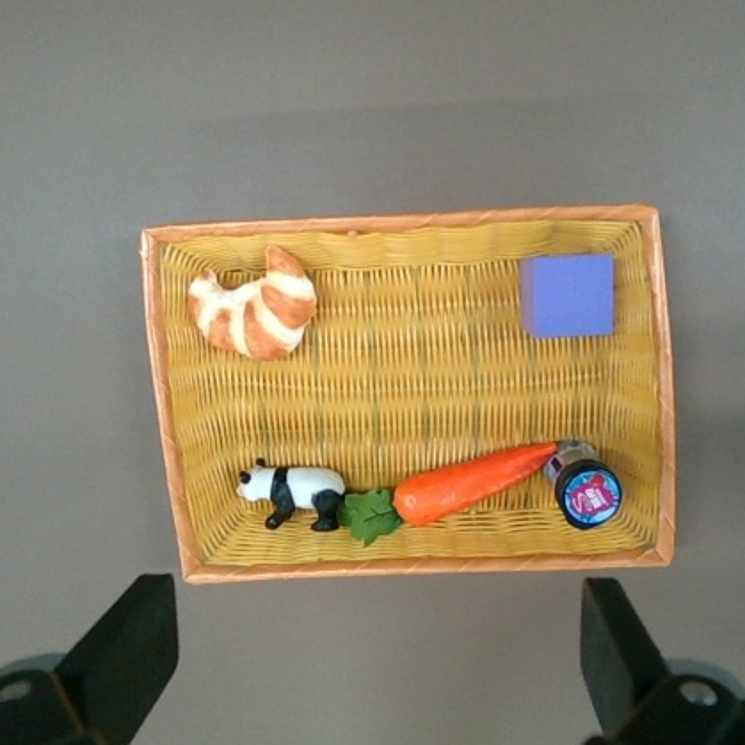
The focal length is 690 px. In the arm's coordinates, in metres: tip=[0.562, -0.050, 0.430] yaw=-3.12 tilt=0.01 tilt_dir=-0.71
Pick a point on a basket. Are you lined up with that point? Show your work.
Basket: pixel (413, 376)
Going straight down, the gripper lands at: (416, 391)
Offset right in the image: about -0.002 m
Offset up in the image: about 0.013 m
Image right, in the arm's axes = (cos(yaw), sin(yaw)) = (cos(-3.12), sin(-3.12)) = (-1.000, -0.022)
Image up, in the arm's axes = (-sin(yaw), cos(yaw)) = (0.022, -1.000)
Move = offset right * image right + offset up * image up = -0.002 * (-1.000, -0.022) + 0.013 * (0.022, -1.000) = (0.002, -0.013) m
Target = tip + move = (0.562, -0.050) + (0.002, -0.013) = (0.564, -0.063) m
Distance to move = sqrt(0.002^2 + (-0.013)^2) = 0.013 m
Lined up (within 0.02 m)? 0.013 < 0.02, so yes
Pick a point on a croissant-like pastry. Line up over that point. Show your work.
Croissant-like pastry: pixel (260, 319)
Going straight down, the gripper lands at: (416, 391)
Offset right in the image: about -0.119 m
Offset up in the image: about 0.065 m
Image right, in the arm's axes = (cos(yaw), sin(yaw)) = (cos(-3.12), sin(-3.12)) = (-1.000, -0.022)
Image up, in the arm's axes = (-sin(yaw), cos(yaw)) = (0.022, -1.000)
Move = offset right * image right + offset up * image up = -0.119 * (-1.000, -0.022) + 0.065 * (0.022, -1.000) = (0.120, -0.062) m
Target = tip + move = (0.562, -0.050) + (0.120, -0.062) = (0.682, -0.112) m
Distance to move = sqrt(0.120^2 + (-0.062)^2) = 0.135 m
Already lined up (within 0.02 m)? 0.135 >= 0.02, so no
